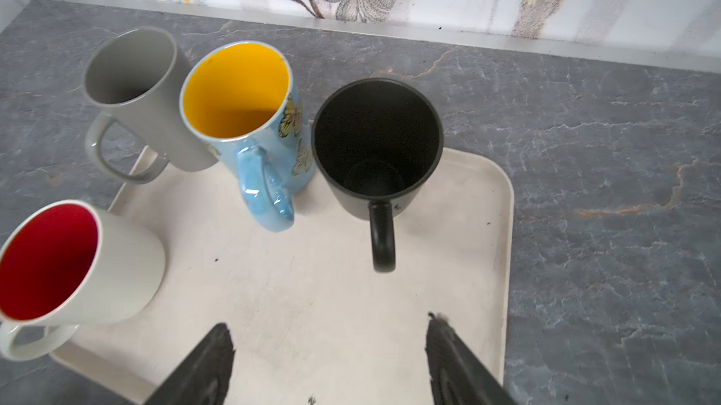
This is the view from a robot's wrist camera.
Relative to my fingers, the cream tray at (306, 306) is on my left.
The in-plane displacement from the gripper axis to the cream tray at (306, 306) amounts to 0.6 inches left and 4.8 inches down.
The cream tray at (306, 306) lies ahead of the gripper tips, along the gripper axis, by 4.5 inches.
